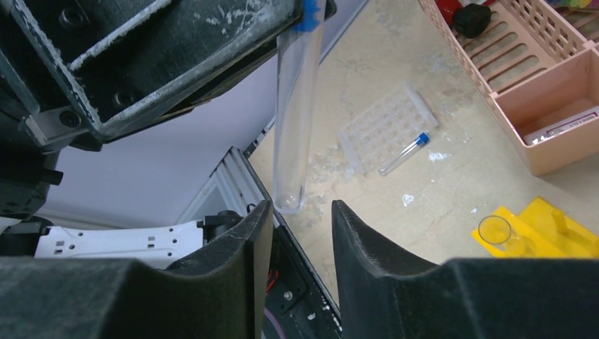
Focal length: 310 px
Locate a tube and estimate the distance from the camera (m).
[297, 106], 0.097 m

